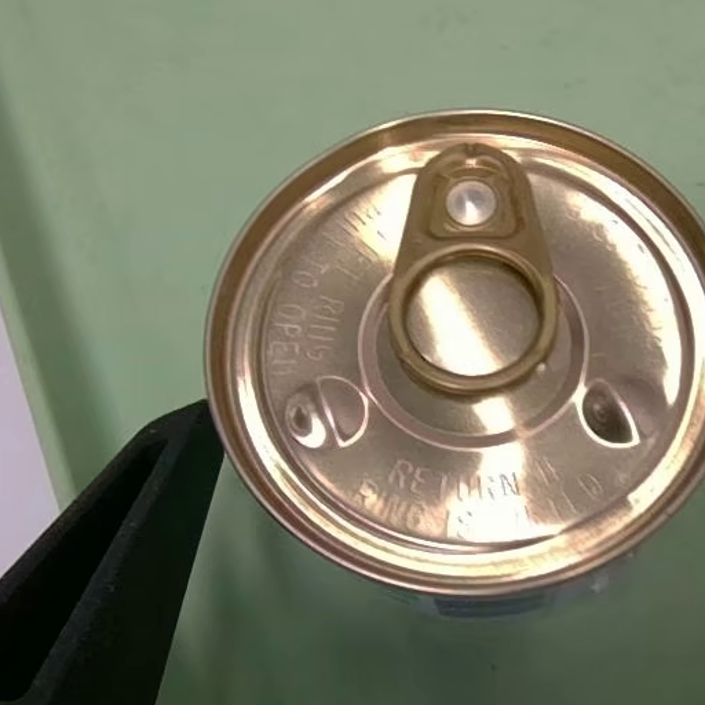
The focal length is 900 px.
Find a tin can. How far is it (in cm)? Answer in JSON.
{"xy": [472, 318], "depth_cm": 11.3}
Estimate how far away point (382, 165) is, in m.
0.12
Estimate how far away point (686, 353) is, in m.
0.11
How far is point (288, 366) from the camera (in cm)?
11.1
